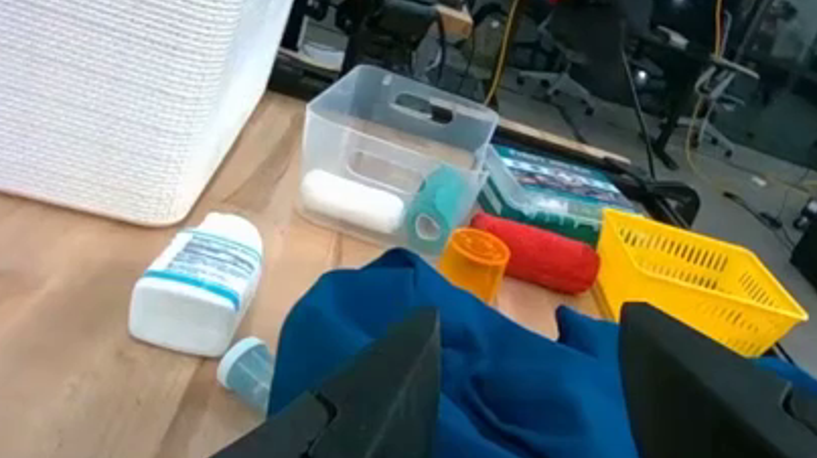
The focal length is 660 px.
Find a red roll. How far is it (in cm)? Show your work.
Location: (554, 262)
Opposite edges: (524, 278), (539, 230)
Apparent size = sqrt((539 - 524)**2 + (278 - 230)**2) = 50 px
Real size ~ 3.9 cm
Depth = focal length * real size / apparent size = 660 * 3.9 / 50 = 51.5 cm
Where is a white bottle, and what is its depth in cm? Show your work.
Location: (193, 290)
Opposite edges: (155, 262), (246, 306)
Apparent size = sqrt((246 - 155)**2 + (306 - 262)**2) = 101 px
Real size ~ 4.8 cm
Depth = focal length * real size / apparent size = 660 * 4.8 / 101 = 31.4 cm
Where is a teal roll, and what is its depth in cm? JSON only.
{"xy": [436, 211], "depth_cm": 48.9}
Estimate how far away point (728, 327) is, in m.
0.51
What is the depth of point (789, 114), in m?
4.95
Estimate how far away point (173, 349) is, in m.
0.32
